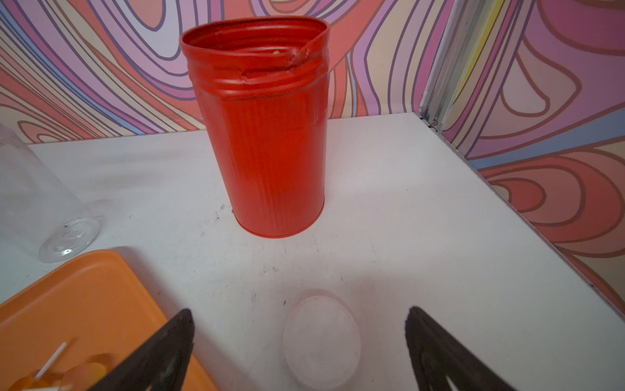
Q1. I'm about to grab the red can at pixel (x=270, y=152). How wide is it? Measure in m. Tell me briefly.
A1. The red can at pixel (x=270, y=152) is roughly 0.092 m across.

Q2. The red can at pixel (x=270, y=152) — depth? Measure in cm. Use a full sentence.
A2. Seen from the camera, the red can at pixel (x=270, y=152) lies at a depth of 15.9 cm.

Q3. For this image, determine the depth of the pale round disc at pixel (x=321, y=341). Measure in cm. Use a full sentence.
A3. The pale round disc at pixel (x=321, y=341) appears at a camera distance of 14.8 cm.

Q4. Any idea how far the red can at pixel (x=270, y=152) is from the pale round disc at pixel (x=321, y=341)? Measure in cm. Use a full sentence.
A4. From the red can at pixel (x=270, y=152) to the pale round disc at pixel (x=321, y=341) it is 12.7 cm.

